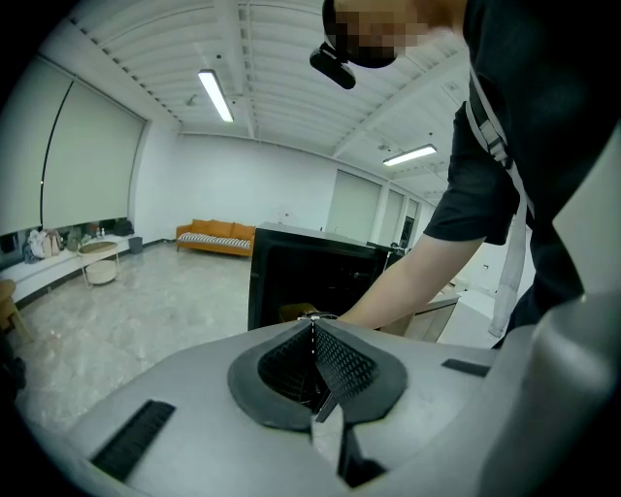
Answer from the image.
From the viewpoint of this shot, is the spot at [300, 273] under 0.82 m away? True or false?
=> true
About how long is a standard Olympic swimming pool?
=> 50 metres
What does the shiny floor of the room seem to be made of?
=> It seems to be made of polished stone or marble-look tile.
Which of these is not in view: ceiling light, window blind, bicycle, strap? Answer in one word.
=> Bicycle
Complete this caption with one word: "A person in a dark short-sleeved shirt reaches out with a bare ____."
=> Arm
